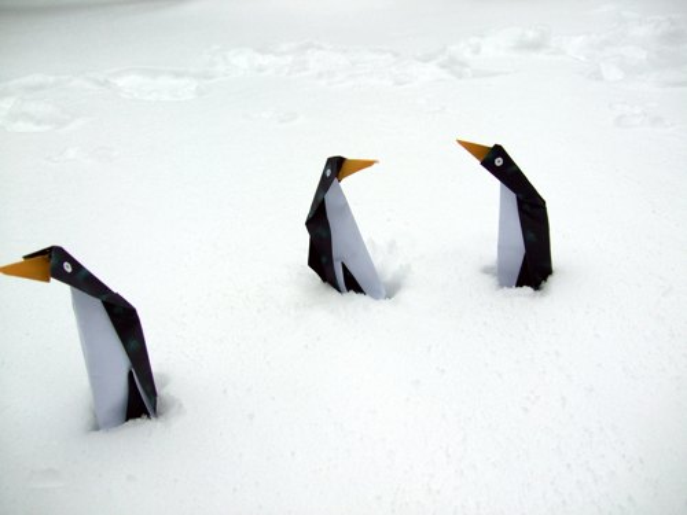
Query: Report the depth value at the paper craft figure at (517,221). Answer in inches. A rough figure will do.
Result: Looks like 26in.
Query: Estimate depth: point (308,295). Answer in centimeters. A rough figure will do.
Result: 69cm.
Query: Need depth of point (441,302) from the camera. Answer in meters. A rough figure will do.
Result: Roughly 0.67m.
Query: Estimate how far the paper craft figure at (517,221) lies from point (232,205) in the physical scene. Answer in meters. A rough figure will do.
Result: Roughly 0.31m.
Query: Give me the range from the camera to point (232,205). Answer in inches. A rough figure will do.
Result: Maybe 33in.
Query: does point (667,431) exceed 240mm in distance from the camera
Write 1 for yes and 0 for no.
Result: 1
